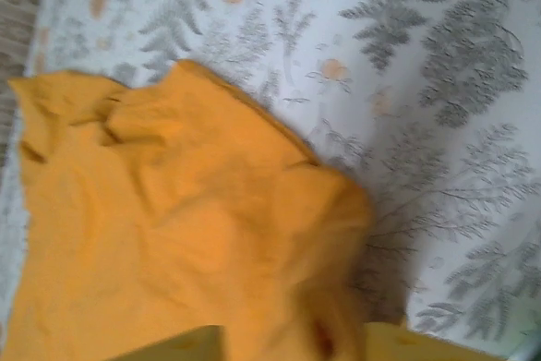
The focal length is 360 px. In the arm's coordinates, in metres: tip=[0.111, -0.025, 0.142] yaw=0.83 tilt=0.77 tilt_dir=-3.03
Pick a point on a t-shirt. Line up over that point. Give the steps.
T-shirt: pixel (196, 213)
Going straight down, the gripper lands at: (434, 271)
Offset right in the picture: about -0.177 m
Offset up in the picture: about 0.036 m
Picture right, in the arm's axes = (cos(yaw), sin(yaw)) = (cos(0.83), sin(0.83)) = (0.675, 0.738)
Picture up, in the arm's axes = (-sin(yaw), cos(yaw)) = (-0.738, 0.675)
Move = offset right * picture right + offset up * picture up = -0.177 * (0.675, 0.738) + 0.036 * (-0.738, 0.675) = (-0.146, -0.106) m
Goal = tip + move = (0.111, -0.025) + (-0.146, -0.106) = (-0.035, -0.131) m
Distance to move = sqrt((-0.146)^2 + (-0.106)^2) = 0.180 m
Lined up before moving (within 0.02 m)? 0.180 >= 0.02, so no
